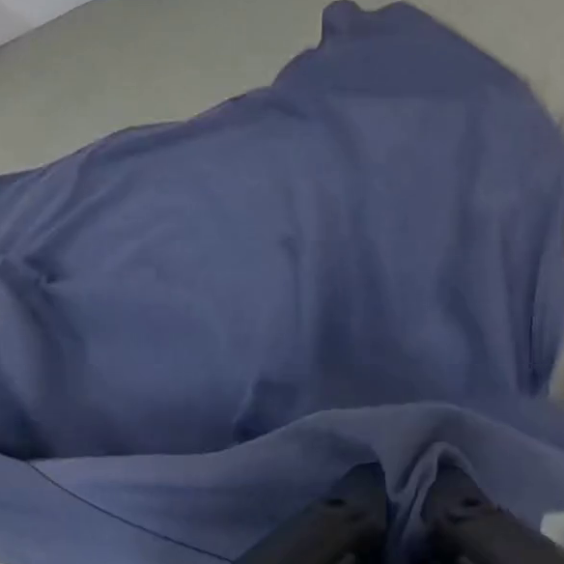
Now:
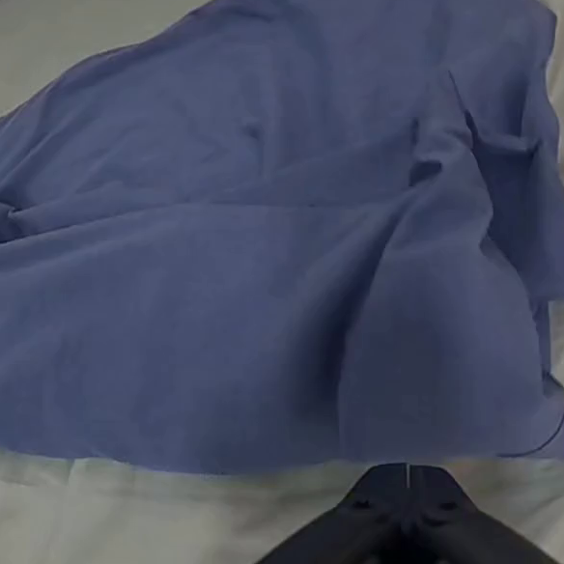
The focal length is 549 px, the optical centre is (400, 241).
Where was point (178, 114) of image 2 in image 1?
[212, 208]
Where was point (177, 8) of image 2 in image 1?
[214, 84]
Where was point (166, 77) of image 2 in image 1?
[202, 165]
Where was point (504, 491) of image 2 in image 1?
out of view
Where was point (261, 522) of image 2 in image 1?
out of view
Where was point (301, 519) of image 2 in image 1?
out of view
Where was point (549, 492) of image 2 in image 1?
out of view
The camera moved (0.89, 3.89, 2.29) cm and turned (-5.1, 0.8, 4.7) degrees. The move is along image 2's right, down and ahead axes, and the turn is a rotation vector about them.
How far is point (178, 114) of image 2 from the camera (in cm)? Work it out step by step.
In image 1: (212, 208)
Lens distortion: too large to triangulate
Estimated depth: about 33.4 cm
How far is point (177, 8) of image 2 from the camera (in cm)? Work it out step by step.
In image 1: (214, 84)
Lens distortion: too large to triangulate
Estimated depth: about 46.6 cm
